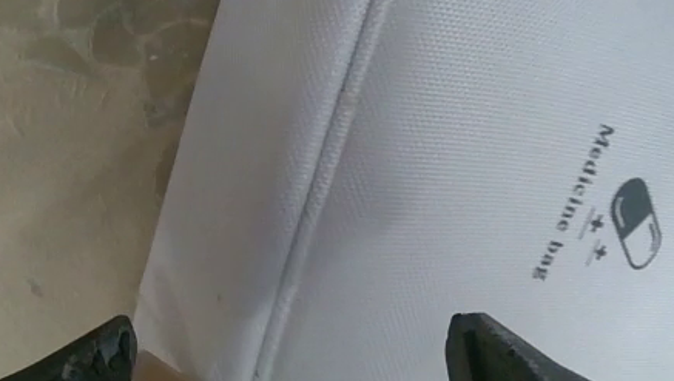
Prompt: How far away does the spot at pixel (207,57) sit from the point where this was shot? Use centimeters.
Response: 22.2cm.

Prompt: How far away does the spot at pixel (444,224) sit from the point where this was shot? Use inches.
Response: 7.2in.

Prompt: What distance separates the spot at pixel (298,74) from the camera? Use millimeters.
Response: 165mm.

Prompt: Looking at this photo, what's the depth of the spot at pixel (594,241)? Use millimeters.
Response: 215mm.

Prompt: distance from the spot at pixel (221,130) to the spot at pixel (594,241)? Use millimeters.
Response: 124mm.

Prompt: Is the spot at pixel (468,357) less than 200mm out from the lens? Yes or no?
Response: Yes.

